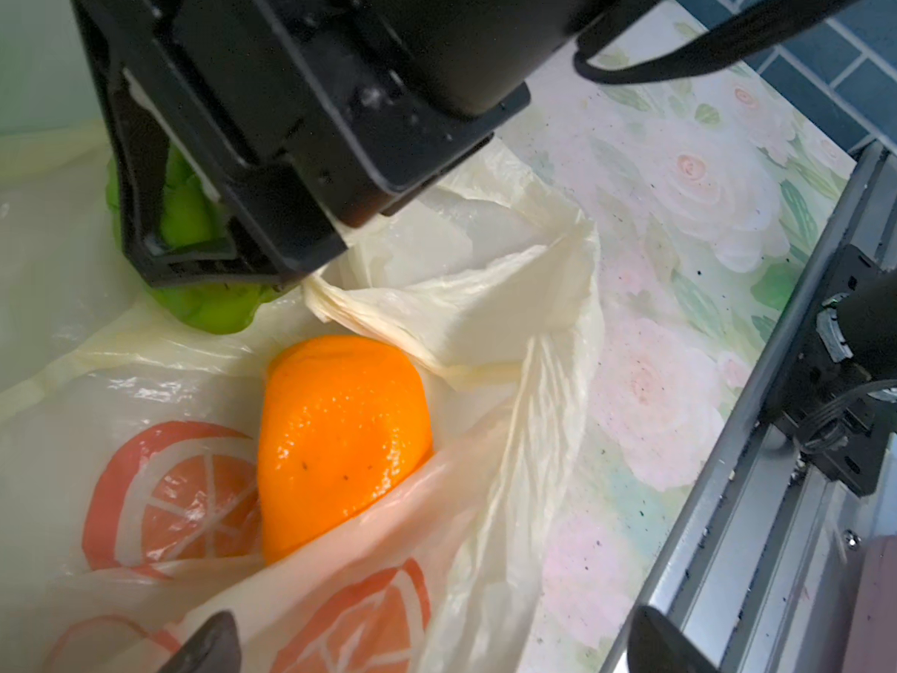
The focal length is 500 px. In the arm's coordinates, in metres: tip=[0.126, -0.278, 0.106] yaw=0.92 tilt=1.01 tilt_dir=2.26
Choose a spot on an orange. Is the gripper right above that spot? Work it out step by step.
Orange: pixel (347, 437)
Where the gripper would land: (328, 638)
Offset right in the image ≈ -0.009 m (measured parallel to the ground, though from here the point appears right of the landing spot)
Offset up in the image ≈ 0.048 m
Image right, in the arm's axes = (cos(yaw), sin(yaw)) = (cos(0.92), sin(0.92)) = (0.606, 0.796)
Image up, in the arm's axes = (-sin(yaw), cos(yaw)) = (-0.796, 0.606)
Move = offset right × image right + offset up × image up = -0.009 × (0.606, 0.796) + 0.048 × (-0.796, 0.606) = (-0.044, 0.022) m
New position = tip + move = (0.126, -0.278) + (-0.044, 0.022) = (0.082, -0.256) m
Distance to move = √((-0.044)² + 0.022²) = 0.049 m
Lined up (within 0.02 m)? 0.049 ≥ 0.02, so no
